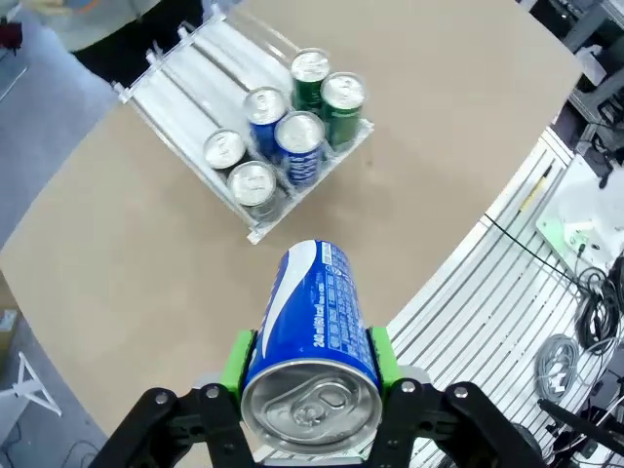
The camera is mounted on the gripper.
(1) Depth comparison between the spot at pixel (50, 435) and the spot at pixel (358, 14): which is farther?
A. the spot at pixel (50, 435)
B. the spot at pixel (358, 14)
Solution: A. the spot at pixel (50, 435)
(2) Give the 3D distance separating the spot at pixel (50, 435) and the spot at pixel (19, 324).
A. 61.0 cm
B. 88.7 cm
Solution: A. 61.0 cm
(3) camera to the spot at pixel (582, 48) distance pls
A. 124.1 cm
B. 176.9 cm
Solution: A. 124.1 cm
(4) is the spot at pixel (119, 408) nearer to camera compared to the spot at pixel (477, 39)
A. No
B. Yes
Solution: B. Yes
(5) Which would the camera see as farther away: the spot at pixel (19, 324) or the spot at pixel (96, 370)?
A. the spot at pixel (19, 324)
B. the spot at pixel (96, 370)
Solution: A. the spot at pixel (19, 324)
